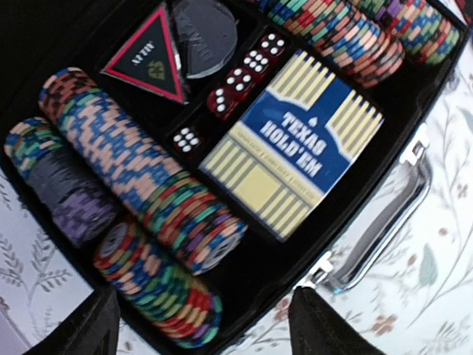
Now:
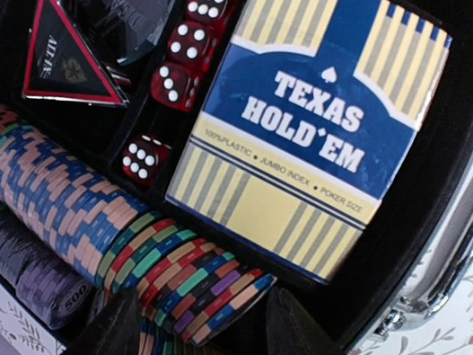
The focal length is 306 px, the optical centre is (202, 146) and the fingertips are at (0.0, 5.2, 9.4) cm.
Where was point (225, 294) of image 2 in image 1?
[220, 225]
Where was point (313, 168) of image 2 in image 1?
[291, 169]
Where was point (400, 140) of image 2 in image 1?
[342, 166]
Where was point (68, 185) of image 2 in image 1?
[139, 140]
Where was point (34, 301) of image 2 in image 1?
[74, 217]
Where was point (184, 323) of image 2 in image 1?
[195, 242]
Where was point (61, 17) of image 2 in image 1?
[165, 34]
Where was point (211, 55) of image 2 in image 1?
[249, 92]
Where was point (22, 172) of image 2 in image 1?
[105, 122]
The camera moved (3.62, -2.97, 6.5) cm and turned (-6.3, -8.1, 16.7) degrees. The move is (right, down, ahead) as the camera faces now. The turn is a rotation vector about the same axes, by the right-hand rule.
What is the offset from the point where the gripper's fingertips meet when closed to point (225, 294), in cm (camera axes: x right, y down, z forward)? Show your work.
In image 1: (220, 225)
Lens distortion: large, but it has little effect on this depth
Corrected for the turn = (220, 225) rotated by (6.3, 8.1, -16.7) degrees = (280, 177)
Disparity in y = 177 - 294 = -117 px
Pixels from centre = 177 - 146 = 31 px
Depth = (focal length × move down - pixels from centre × move ahead) / disparity = (306 × (-2.97) - 31 × 6.5) / (-117) = (-908.82 - 201.5) / (-117) = -1110.32 / (-117) = 9.5 cm
Right of the camera ≈ 0.8 cm
Down from the camera ≈ 4.9 cm
Offset = (right, down, depth) - fingertips = (0.8, 4.9, 9.5) - (0.0, 5.2, 9.4) = (0.8, -0.3, 0.1) cm
Would the fingertips close on that exact spot? yes
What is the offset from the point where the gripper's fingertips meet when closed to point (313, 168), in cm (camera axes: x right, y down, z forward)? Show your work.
In image 1: (291, 169)
Lens distortion: small
Corrected for the turn = (291, 169) rotated by (6.3, 8.1, -16.7) degrees = (338, 101)
Disparity in y = 101 - 168 = -67 px
Pixels from centre = 101 - 146 = -45 px
Depth = (focal length × move down - pixels from centre × move ahead) / disparity = (306 × (-2.97) - (-45) × 6.5) / (-67) = (-908.82 - (-292.5)) / (-67) = -616.32 / (-67) = 9.2 cm
Right of the camera ≈ 3.5 cm
Down from the camera ≈ 0.7 cm
Offset = (right, down, depth) - fingertips = (3.5, 0.7, 9.2) - (0.0, 5.2, 9.4) = (3.5, -4.5, -0.2) cm
Would the fingertips close on that exact spot? no
